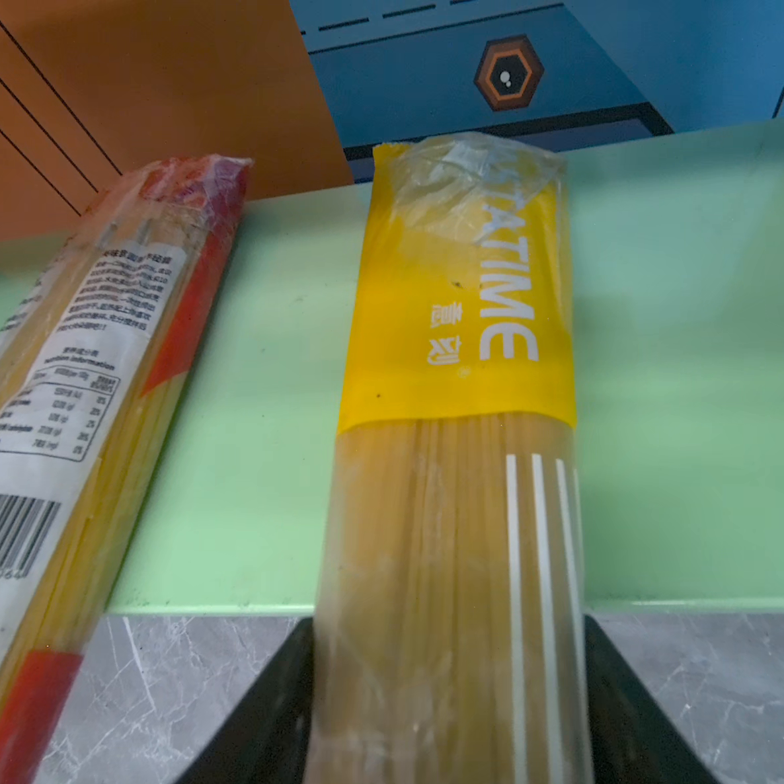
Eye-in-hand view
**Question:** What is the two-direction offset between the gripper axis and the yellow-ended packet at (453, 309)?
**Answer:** 0.2 centimeters right, 4.6 centimeters up

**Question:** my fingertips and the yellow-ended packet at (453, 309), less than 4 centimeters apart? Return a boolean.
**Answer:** False

